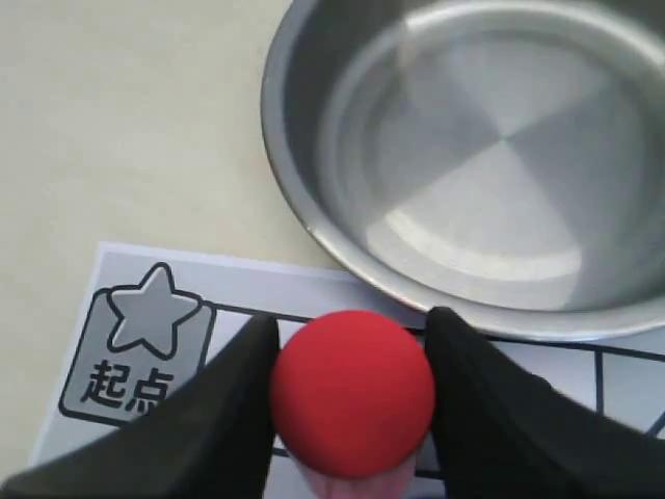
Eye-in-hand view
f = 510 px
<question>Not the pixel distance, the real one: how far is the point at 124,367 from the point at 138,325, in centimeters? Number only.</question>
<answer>1.6</answer>
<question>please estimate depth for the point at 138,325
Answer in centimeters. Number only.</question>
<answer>20.4</answer>
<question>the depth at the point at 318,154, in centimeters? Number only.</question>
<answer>21.2</answer>
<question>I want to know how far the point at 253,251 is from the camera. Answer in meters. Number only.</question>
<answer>0.210</answer>
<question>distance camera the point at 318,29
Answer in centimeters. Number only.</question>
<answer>20.3</answer>
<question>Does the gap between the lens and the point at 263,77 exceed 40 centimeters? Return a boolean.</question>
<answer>false</answer>
